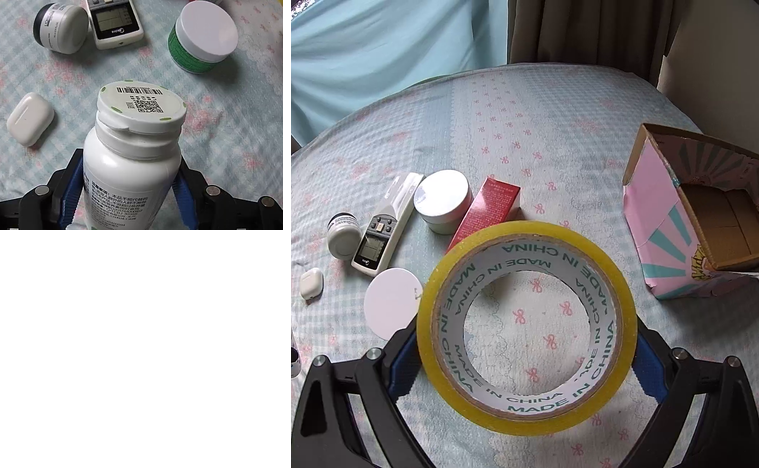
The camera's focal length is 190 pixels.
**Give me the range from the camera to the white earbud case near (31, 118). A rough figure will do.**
~0.19 meters

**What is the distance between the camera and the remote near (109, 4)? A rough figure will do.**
~0.21 meters

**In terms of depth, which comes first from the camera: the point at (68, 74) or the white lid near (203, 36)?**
The white lid near (203, 36)

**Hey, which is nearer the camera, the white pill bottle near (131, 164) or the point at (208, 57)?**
The white pill bottle near (131, 164)

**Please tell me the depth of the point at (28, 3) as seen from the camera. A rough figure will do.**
~0.21 meters

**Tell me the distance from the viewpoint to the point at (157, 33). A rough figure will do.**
~0.23 meters

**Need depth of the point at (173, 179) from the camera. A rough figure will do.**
~0.09 meters

